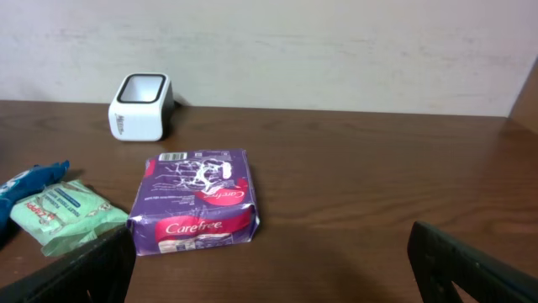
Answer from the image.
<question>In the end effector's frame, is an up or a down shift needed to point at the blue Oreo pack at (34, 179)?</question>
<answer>down</answer>
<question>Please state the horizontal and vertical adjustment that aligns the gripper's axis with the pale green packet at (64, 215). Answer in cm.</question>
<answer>21.2 left, 10.7 down</answer>
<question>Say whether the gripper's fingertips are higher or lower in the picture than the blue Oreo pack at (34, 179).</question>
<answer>lower</answer>
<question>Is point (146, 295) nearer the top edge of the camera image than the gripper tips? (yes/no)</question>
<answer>no</answer>
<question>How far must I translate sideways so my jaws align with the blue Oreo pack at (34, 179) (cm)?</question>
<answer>28.2 left</answer>
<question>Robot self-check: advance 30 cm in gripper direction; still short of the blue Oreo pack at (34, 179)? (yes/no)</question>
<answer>no</answer>
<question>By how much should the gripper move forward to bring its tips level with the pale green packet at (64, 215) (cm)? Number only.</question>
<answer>15.5</answer>
